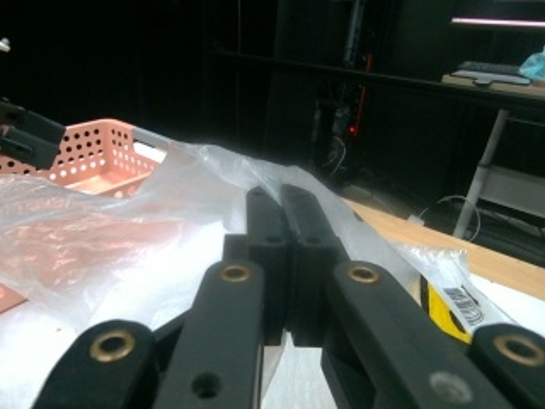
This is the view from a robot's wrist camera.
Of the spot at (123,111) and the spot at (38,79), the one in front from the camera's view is the spot at (38,79).
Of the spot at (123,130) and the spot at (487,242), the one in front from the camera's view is the spot at (123,130).
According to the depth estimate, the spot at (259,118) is 149 cm from the camera.
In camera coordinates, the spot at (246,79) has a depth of 145 cm.
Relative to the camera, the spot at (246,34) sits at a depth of 140 cm.
